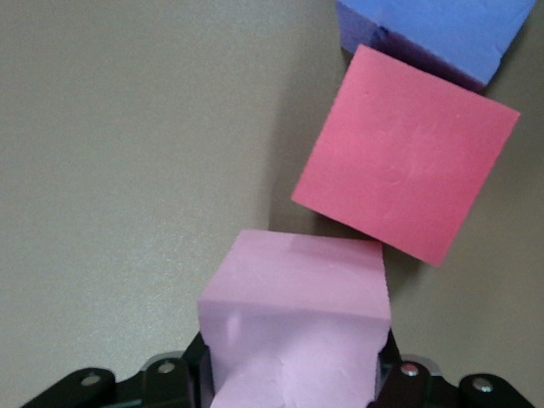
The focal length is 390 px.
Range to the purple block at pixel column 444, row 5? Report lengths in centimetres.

Roughly 12.6 cm from the viewpoint.

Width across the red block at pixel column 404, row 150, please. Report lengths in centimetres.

roughly 5.9 cm

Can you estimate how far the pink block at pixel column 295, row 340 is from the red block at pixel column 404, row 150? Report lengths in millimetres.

Straight line: 76 mm.

